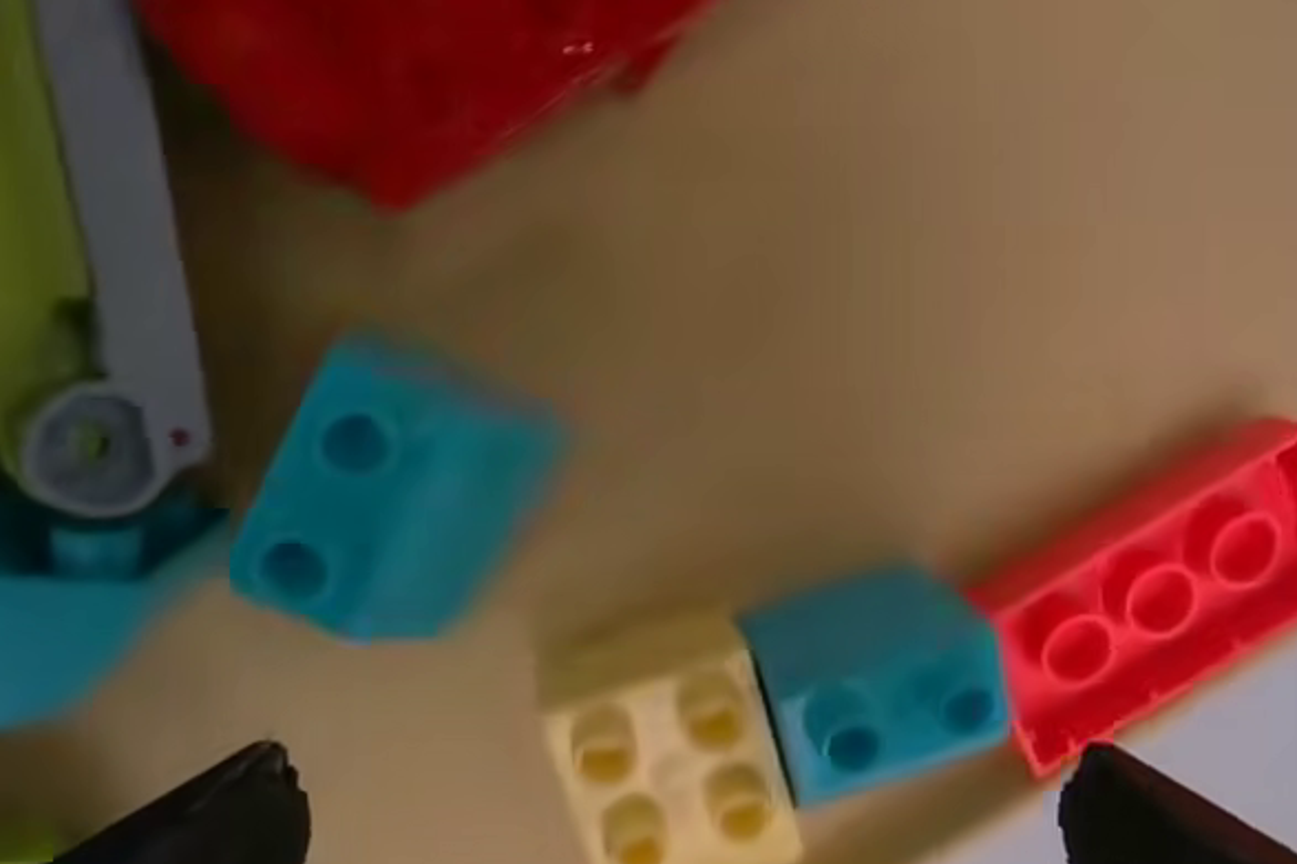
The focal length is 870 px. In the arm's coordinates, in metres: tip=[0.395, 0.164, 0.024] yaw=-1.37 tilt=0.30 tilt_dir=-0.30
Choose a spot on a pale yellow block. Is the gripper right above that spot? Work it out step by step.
Pale yellow block: pixel (661, 743)
Where the gripper would land: (644, 674)
Offset right in the picture ≈ 0.002 m
Offset up in the picture ≈ -0.010 m
Picture right, in the arm's axes = (cos(yaw), sin(yaw)) = (cos(-1.37), sin(-1.37)) = (0.199, -0.980)
Picture up, in the arm's axes = (-sin(yaw), cos(yaw)) = (0.980, 0.199)
Move = offset right × picture right + offset up × picture up = 0.002 × (0.199, -0.980) + (-0.010) × (0.980, 0.199) = (-0.009, -0.004) m
Goal = tip + move = (0.395, 0.164) + (-0.009, -0.004) = (0.386, 0.160) m
Distance to move = √((-0.009)² + (-0.004)²) = 0.010 m
Lined up (within 0.02 m)? 0.010 < 0.02, so yes
